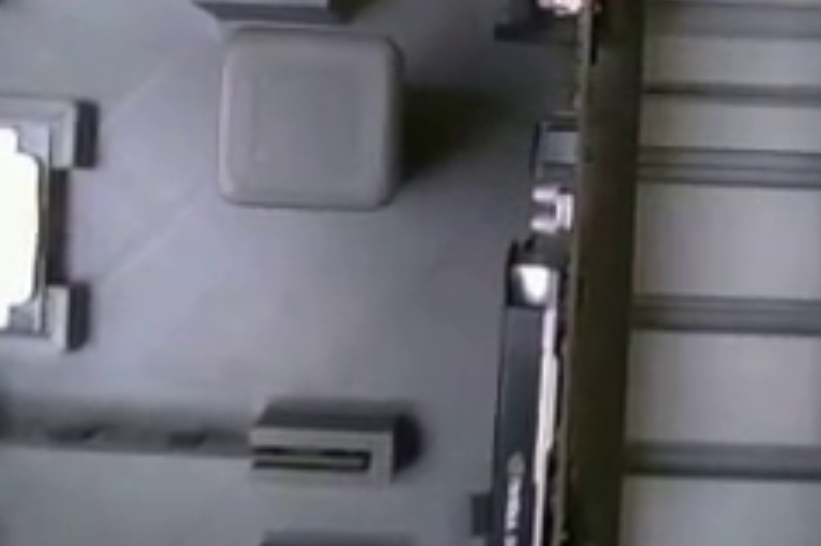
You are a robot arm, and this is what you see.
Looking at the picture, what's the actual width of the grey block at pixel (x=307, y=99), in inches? Probably around 1.1 inches.
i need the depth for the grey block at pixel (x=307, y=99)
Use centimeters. The depth is 22.0 centimeters.
